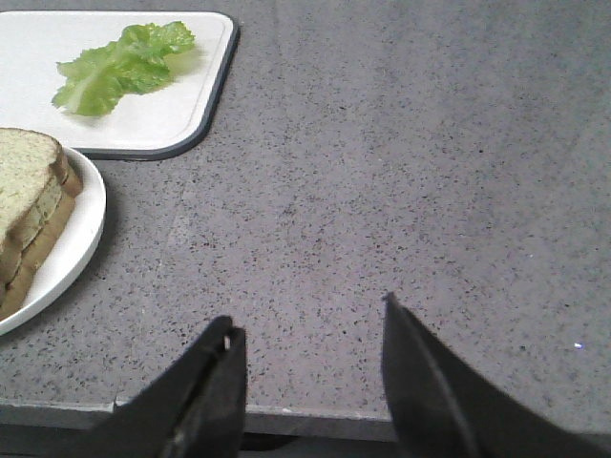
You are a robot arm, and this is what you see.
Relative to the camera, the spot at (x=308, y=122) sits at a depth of 42 cm.
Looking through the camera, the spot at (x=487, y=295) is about 30 cm away.
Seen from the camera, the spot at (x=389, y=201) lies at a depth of 35 cm.
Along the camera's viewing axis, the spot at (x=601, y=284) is 30 cm out.
